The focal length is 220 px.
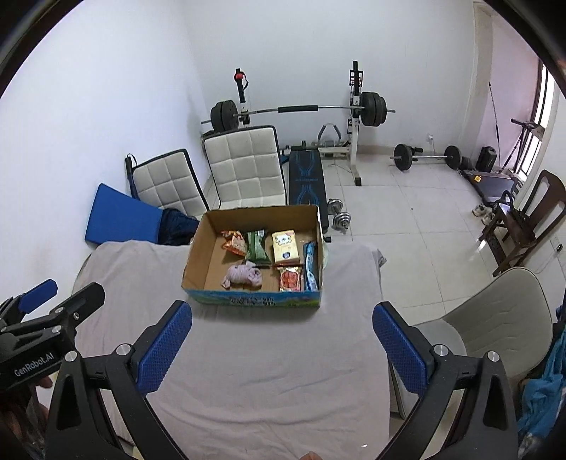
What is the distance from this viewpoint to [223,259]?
0.620 meters

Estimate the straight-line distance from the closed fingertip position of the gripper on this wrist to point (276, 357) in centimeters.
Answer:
38.9

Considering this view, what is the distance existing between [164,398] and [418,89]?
2664mm

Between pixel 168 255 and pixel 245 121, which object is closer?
pixel 168 255

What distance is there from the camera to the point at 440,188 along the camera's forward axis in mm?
1707

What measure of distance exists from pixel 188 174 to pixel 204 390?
3.244 feet

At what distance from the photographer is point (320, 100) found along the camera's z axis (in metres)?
1.691

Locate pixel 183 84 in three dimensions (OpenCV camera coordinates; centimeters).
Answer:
(-81.2, -127.1, 131.5)

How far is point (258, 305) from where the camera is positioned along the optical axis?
1.676ft

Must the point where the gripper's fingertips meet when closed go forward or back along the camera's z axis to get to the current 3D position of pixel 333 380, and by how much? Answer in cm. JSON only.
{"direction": "forward", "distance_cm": 26.9}

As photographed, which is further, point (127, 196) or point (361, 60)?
point (361, 60)

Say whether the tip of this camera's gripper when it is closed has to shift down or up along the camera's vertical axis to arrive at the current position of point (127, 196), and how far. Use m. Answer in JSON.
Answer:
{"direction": "up", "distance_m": 0.252}

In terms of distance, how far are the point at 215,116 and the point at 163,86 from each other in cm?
51.8

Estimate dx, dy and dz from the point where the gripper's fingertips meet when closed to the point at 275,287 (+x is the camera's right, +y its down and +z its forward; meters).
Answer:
(-0.020, 0.086, 0.421)

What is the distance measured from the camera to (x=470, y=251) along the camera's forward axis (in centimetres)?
125.5

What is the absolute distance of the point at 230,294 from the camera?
1.504 ft

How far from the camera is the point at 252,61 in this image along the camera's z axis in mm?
1405

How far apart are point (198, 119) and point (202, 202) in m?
1.087

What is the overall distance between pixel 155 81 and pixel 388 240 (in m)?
1.970

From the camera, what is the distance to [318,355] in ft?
1.436

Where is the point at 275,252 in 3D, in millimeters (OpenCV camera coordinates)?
(-19, 32, 561)

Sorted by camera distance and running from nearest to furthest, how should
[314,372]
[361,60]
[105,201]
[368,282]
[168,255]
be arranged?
[314,372] → [368,282] → [168,255] → [105,201] → [361,60]

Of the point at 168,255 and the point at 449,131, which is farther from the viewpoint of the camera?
the point at 449,131

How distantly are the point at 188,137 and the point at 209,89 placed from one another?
55.3 centimetres

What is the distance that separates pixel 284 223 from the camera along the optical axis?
62.2cm

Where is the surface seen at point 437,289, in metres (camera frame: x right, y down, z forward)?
(0.998, 0.322, 1.139)

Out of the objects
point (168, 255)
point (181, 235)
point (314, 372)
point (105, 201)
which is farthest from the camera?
point (181, 235)
